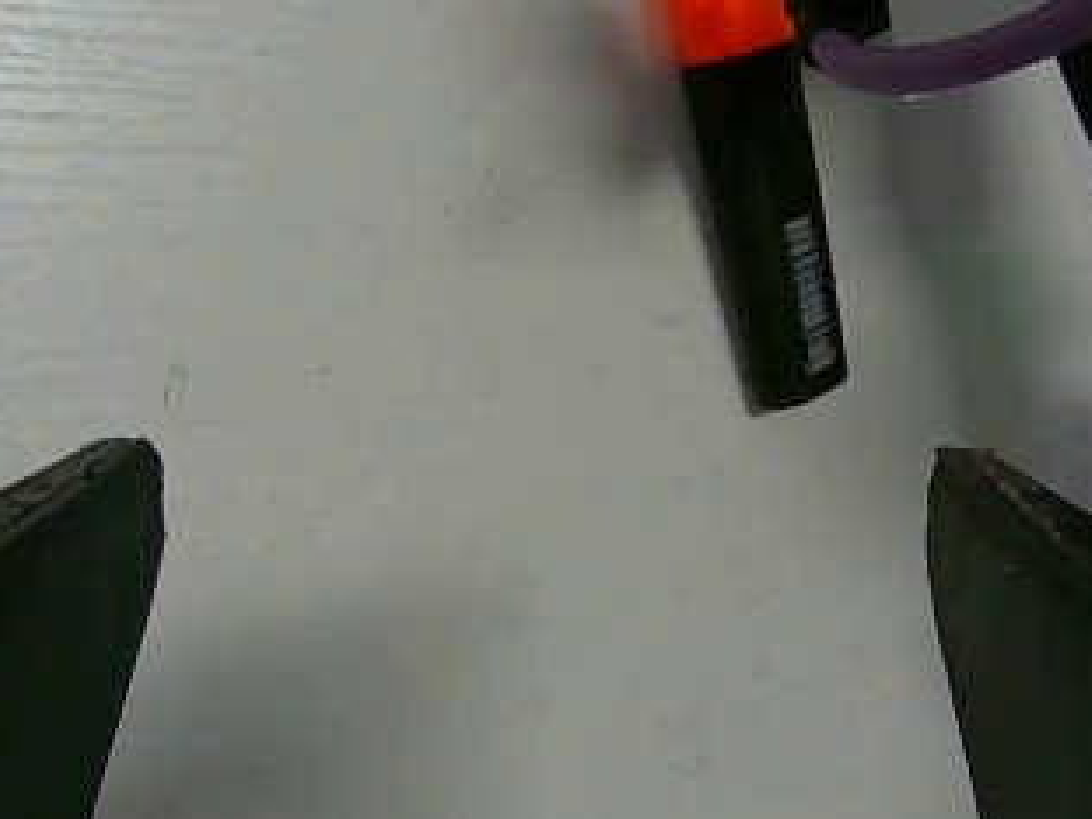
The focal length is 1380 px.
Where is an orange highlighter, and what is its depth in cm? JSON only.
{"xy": [733, 36], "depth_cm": 26.6}
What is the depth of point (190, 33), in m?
0.21
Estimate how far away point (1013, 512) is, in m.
0.12
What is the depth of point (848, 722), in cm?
30.9
